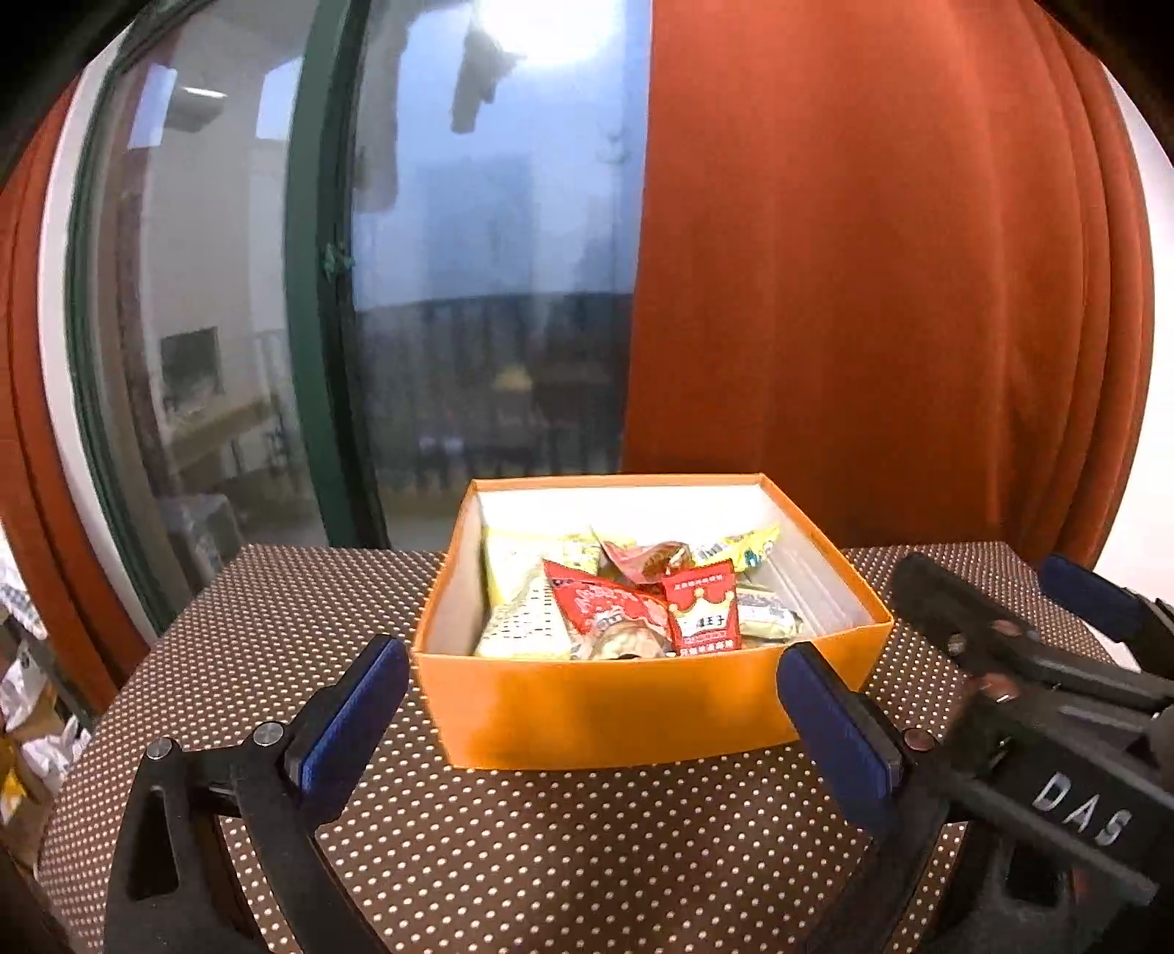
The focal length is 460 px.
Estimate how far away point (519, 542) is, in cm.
43.7
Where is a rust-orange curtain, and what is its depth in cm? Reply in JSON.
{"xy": [844, 294], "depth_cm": 36.8}
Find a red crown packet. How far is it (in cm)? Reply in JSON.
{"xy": [700, 613], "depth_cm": 33.8}
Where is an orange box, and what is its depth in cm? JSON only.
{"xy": [629, 721], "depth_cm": 25.6}
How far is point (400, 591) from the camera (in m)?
0.468
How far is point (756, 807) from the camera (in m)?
0.251
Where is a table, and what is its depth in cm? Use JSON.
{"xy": [551, 867], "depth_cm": 21.8}
